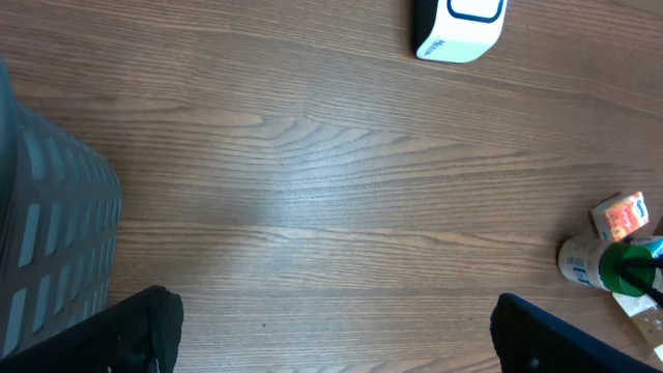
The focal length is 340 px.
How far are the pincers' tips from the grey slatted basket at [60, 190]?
0.165 m
